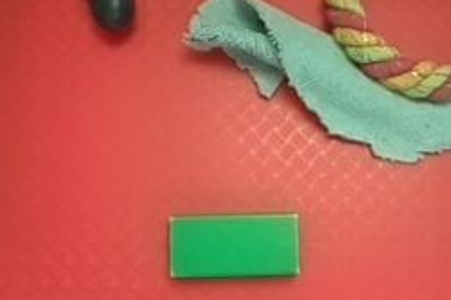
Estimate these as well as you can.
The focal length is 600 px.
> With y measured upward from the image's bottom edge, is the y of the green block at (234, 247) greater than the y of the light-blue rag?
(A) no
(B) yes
(A) no
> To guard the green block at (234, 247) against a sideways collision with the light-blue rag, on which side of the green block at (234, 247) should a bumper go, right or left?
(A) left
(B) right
(B) right
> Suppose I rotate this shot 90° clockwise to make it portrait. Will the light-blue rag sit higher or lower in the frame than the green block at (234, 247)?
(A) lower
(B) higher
(A) lower
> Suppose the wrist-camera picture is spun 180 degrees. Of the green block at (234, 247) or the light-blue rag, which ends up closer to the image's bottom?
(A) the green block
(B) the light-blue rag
(B) the light-blue rag
